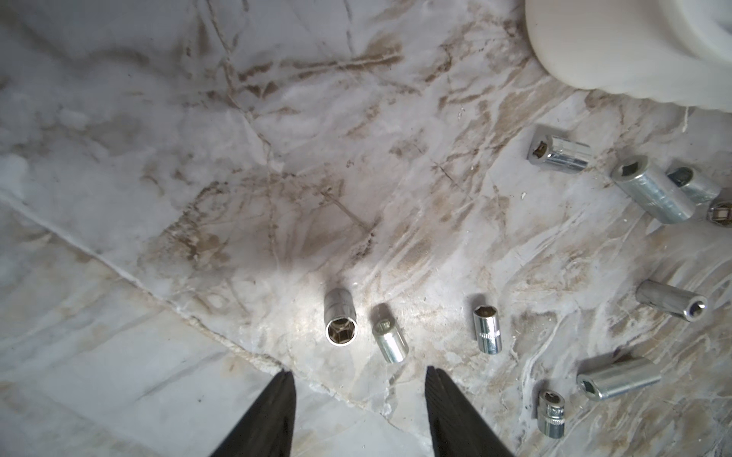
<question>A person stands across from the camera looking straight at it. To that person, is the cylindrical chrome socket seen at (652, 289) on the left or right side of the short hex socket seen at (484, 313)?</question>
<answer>left</answer>
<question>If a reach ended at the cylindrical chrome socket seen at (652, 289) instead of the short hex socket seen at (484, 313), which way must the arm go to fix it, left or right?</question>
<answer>left</answer>
